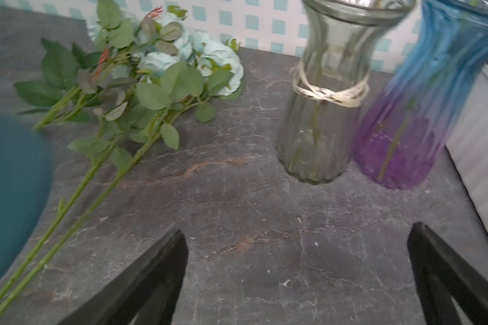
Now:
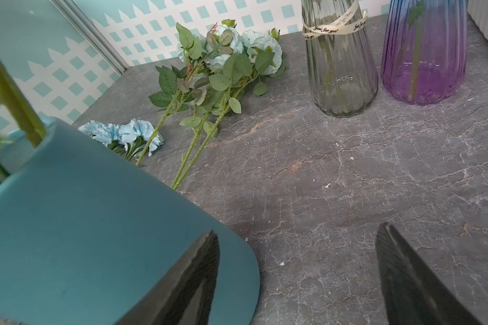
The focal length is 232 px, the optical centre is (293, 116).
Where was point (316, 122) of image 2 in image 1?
[275, 181]
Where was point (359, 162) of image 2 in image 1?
[324, 251]
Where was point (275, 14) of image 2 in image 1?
[235, 20]
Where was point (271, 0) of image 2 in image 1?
[237, 4]
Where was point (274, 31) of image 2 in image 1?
[234, 42]
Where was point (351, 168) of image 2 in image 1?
[315, 258]
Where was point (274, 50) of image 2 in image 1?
[234, 71]
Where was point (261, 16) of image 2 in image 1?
[219, 15]
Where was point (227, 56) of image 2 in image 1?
[169, 57]
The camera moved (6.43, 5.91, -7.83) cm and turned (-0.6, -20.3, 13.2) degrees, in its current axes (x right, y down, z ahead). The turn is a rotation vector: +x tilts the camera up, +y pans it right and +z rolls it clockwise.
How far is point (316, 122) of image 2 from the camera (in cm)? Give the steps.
In image 1: (275, 181)
Lens distortion: small
Without the rotation = (275, 181) rotated by (0.6, 20.3, -13.2) degrees = (374, 174)
Shift in x = 374 - 316 = 58 px
Pixels from centre = 374 - 293 = 81 px
Depth = (focal length × move right - pixels from centre × move ahead) / shift = (232 × 6.43 - 81 × (-7.83)) / 58 = (1491.76 - (-634.23)) / 58 = 2125.99 / 58 = 36.7 cm
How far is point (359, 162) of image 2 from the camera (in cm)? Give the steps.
In image 1: (324, 251)
Lens distortion: small, but non-square pixels can throw off triangulation
Estimated depth ≈ 30.1 cm
